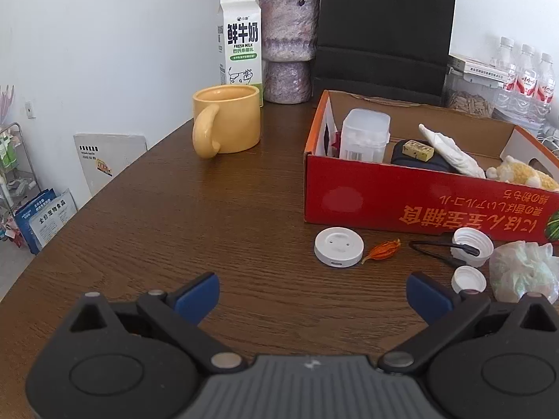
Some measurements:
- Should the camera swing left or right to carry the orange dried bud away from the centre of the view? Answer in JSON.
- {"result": "left"}
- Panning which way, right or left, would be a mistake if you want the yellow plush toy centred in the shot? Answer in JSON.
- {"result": "left"}
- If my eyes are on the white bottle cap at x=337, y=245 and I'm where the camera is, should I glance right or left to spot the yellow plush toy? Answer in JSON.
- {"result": "right"}
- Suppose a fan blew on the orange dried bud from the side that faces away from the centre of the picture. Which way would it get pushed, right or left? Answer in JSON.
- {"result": "left"}
